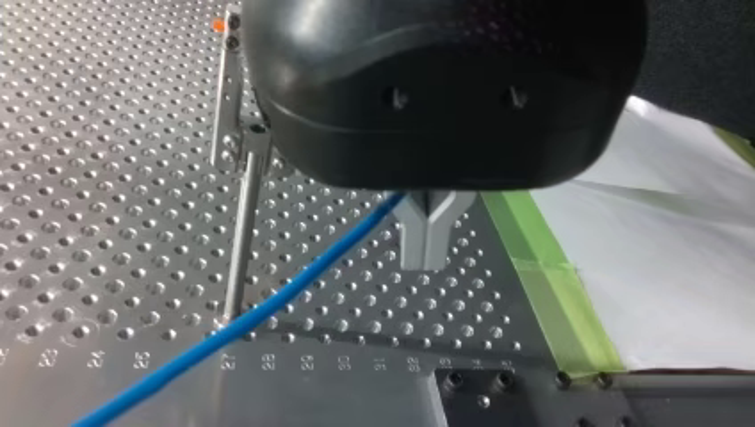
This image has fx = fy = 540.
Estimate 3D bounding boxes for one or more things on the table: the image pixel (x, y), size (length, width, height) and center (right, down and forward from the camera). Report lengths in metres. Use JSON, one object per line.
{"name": "metal post stand", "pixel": [251, 180], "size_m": [0.009, 0.006, 0.108], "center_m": [-0.064, 0.021, 0.253]}

